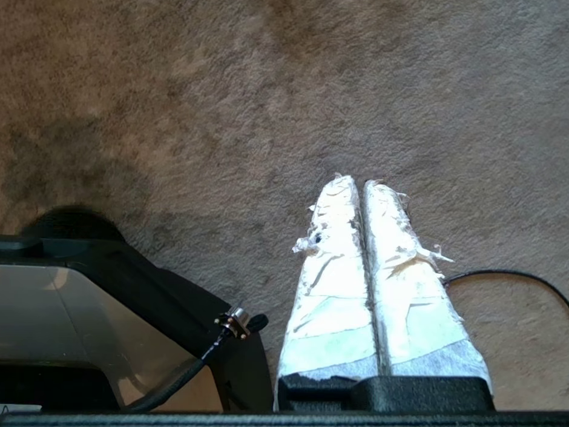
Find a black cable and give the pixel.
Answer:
[551,286]

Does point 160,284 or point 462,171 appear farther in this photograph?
point 462,171

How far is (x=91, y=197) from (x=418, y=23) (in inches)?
20.46

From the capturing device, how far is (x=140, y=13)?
53.4 cm

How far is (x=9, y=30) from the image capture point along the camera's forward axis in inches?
22.04

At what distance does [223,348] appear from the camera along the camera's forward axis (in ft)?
1.35

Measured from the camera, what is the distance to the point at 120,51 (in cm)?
54.8

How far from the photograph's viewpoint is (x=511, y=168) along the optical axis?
0.52 metres

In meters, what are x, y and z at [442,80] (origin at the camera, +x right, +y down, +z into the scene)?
(0.215, -0.181, 0.508)

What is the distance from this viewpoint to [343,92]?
524 mm

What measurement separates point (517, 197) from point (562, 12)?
0.826ft

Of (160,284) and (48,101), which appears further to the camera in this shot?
(48,101)

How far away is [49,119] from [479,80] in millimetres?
598

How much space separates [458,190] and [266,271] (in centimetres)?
30.6

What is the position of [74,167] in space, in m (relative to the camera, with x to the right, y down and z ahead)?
(-0.299, -0.066, 0.592)

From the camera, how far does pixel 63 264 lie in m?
0.36

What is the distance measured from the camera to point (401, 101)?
0.52 metres
